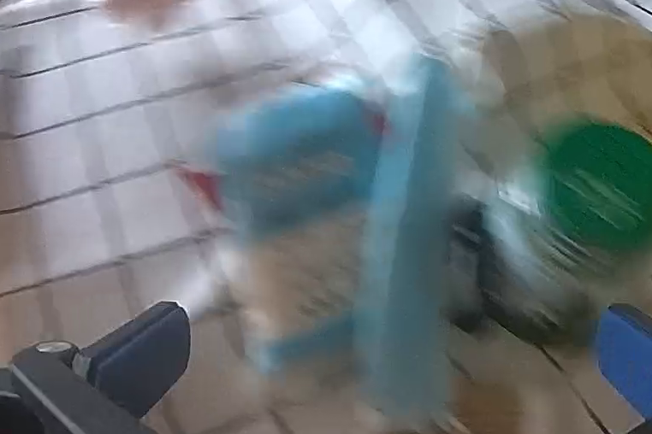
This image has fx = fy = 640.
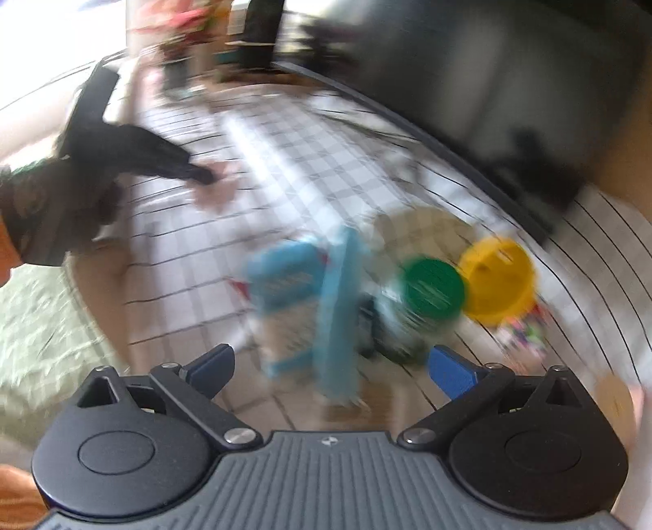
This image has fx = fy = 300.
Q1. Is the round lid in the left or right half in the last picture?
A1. right

